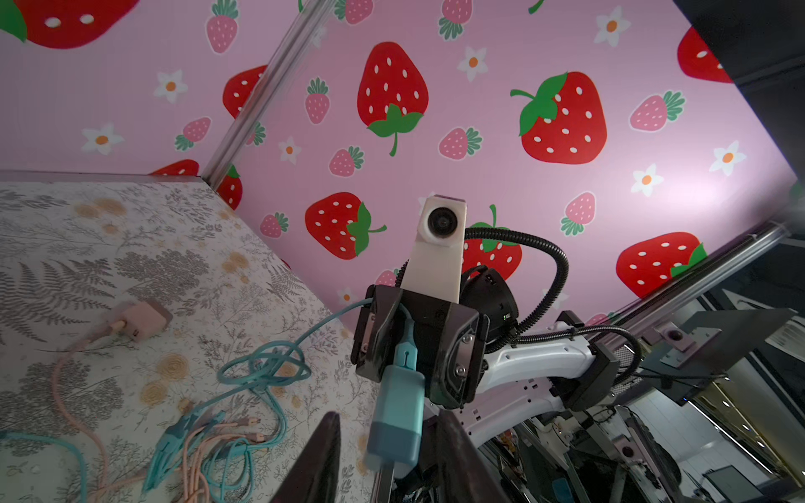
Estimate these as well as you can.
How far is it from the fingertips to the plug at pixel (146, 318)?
43.6 cm
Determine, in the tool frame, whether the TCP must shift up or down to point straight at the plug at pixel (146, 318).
down
